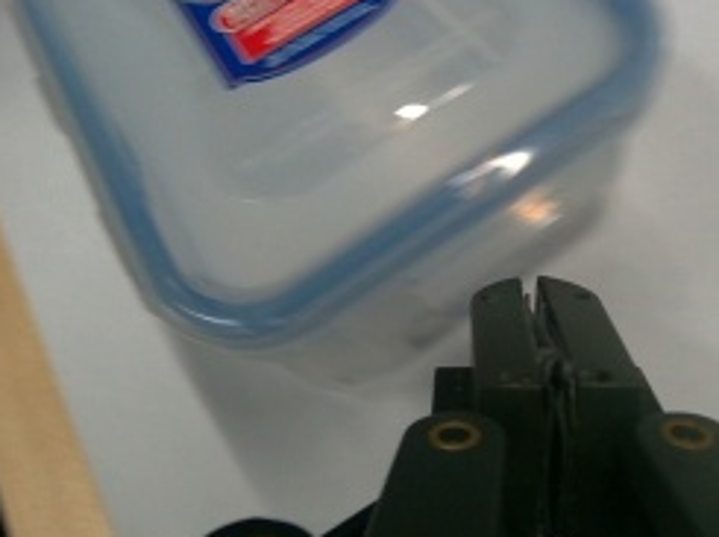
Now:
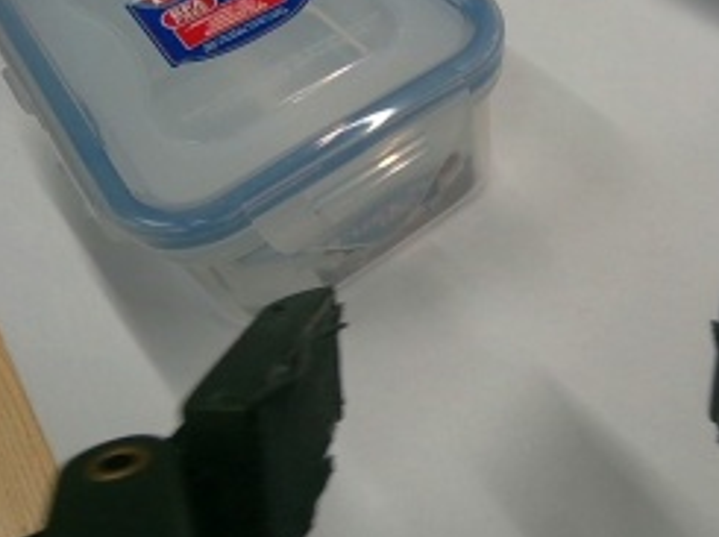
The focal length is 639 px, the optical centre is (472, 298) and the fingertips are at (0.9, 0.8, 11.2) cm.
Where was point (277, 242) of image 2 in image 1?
[371, 330]
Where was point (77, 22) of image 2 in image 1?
[116, 20]
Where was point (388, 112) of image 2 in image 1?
[520, 160]
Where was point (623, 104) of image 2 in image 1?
out of view
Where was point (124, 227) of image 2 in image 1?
[179, 323]
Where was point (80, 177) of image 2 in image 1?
[122, 245]
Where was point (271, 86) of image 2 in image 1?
[362, 114]
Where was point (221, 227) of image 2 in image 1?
[299, 326]
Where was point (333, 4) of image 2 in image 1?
out of view
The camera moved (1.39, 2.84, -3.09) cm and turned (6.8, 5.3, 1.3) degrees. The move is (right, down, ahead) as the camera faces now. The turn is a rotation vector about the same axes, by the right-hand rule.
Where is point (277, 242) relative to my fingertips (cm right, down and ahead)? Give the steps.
Match in image 1: (371, 330)
Lens distortion: small
Corrected for the turn = (371, 330) rotated by (-6.8, -5.3, -1.3) degrees = (309, 411)
Parallax in y = 411 − 242 = 169 px
Pixels from centre = 411 − 298 = 113 px
Depth = (focal length × move down − pixels from centre × move ahead) / parallax = (639 × 2.84 − 113 × (-3.09)) / 169 = (1814.76 − (-349.17)) / 169 = 2163.93 / 169 = 12.8 cm
Right of the camera = (x − centre x) × depth / focal length = (277 − 472) × 12.8 / 639 = -3.9 cm
Down from the camera = (y − centre y) × depth / focal length = (242 − 298) × 12.8 / 639 = -1.1 cm
Offset = (right, down, depth) − fingertips = (-3.9, -1.1, 12.8) − (0.9, 0.8, 11.2) = (-4.8, -1.9, 1.6) cm
Between the fingers? no
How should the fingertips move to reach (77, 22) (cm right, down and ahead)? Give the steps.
Match in image 1: (116, 20)
Lens distortion: small
Corrected for the turn = (116, 20) rotated by (-6.8, -5.3, -1.3) degrees = (47, 102)
Parallax in y = 102 − 22 = 80 px
Pixels from centre = 102 − 298 = -196 px
Depth = (focal length × move down − pixels from centre × move ahead) / parallax = (639 × 2.84 − (-196) × (-3.09)) / 80 = (1814.76 − 605.64) / 80 = 1209.12 / 80 = 15.1 cm
Right of the camera ≈ -9.5 cm
Down from the camera ≈ -6.6 cm
Offset = (right, down, depth) − fingertips = (-9.5, -6.6, 15.1) − (0.9, 0.8, 11.2) = (-10.4, -7.4, 3.9) cm
Between the fingers? no
